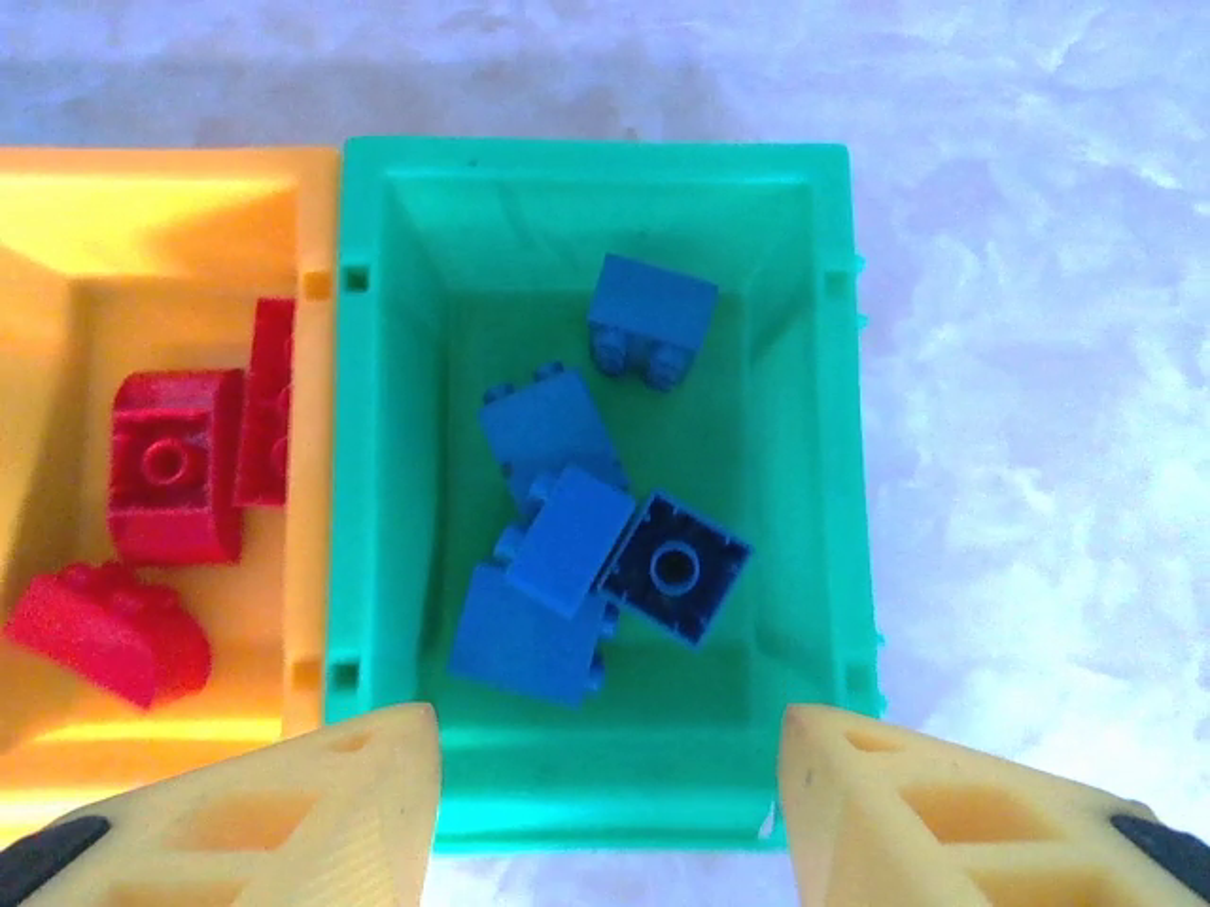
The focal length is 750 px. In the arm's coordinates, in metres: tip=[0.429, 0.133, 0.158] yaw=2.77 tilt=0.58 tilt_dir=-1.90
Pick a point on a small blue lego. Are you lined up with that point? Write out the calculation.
Small blue lego: pixel (649, 312)
Going straight down, the gripper lands at: (617, 638)
Gap right in the picture ≈ 0.010 m
Gap up in the picture ≈ 0.088 m
Picture right, in the arm's axes = (cos(yaw), sin(yaw)) = (cos(2.77), sin(2.77)) = (-0.932, 0.363)
Picture up, in the arm's axes = (-sin(yaw), cos(yaw)) = (-0.363, -0.932)
Move = gap right × picture right + gap up × picture up = 0.010 × (-0.932, 0.363) + 0.088 × (-0.363, -0.932) = (-0.041, -0.078) m
Goal = tip + move = (0.429, 0.133) + (-0.041, -0.078) = (0.388, 0.055) m
Length of the move = √((-0.041)² + (-0.078)²) = 0.088 m
Lined up (within 0.02 m)? 0.088 ≥ 0.02, so no
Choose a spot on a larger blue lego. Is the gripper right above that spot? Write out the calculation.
Larger blue lego: pixel (556, 556)
Going straight down, the gripper lands at: (617, 638)
Gap right in the picture ≈ -0.014 m
Gap up in the picture ≈ 0.024 m
Picture right, in the arm's axes = (cos(yaw), sin(yaw)) = (cos(2.77), sin(2.77)) = (-0.932, 0.363)
Picture up, in the arm's axes = (-sin(yaw), cos(yaw)) = (-0.363, -0.932)
Move = gap right × picture right + gap up × picture up = -0.014 × (-0.932, 0.363) + 0.024 × (-0.363, -0.932) = (0.004, -0.027) m
Goal = tip + move = (0.429, 0.133) + (0.004, -0.027) = (0.433, 0.106) m
Length of the move = √(0.004² + (-0.027)²) = 0.027 m
Lined up (within 0.02 m)? 0.027 ≥ 0.02, so no
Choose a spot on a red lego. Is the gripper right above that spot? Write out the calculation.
Red lego: pixel (174, 514)
Going straight down, the gripper lands at: (617, 638)
Gap right in the picture ≈ -0.130 m
Gap up in the picture ≈ 0.036 m
Picture right, in the arm's axes = (cos(yaw), sin(yaw)) = (cos(2.77), sin(2.77)) = (-0.932, 0.363)
Picture up, in the arm's axes = (-sin(yaw), cos(yaw)) = (-0.363, -0.932)
Move = gap right × picture right + gap up × picture up = -0.130 × (-0.932, 0.363) + 0.036 × (-0.363, -0.932) = (0.108, -0.081) m
Goal = tip + move = (0.429, 0.133) + (0.108, -0.081) = (0.537, 0.052) m
Length of the move = √(0.108² + (-0.081)²) = 0.135 m
Lined up (within 0.02 m)? 0.135 ≥ 0.02, so no
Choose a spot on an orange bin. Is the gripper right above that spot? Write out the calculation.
Orange bin: pixel (140, 256)
Going straight down, the gripper lands at: (617, 638)
Gap right in the picture ≈ -0.141 m
Gap up in the picture ≈ 0.113 m
Picture right, in the arm's axes = (cos(yaw), sin(yaw)) = (cos(2.77), sin(2.77)) = (-0.932, 0.363)
Picture up, in the arm's axes = (-sin(yaw), cos(yaw)) = (-0.363, -0.932)
Move = gap right × picture right + gap up × picture up = -0.141 × (-0.932, 0.363) + 0.113 × (-0.363, -0.932) = (0.090, -0.156) m
Goal = tip + move = (0.429, 0.133) + (0.090, -0.156) = (0.519, -0.023) m
Length of the move = √(0.090² + (-0.156)²) = 0.180 m
Lined up (within 0.02 m)? 0.180 ≥ 0.02, so no
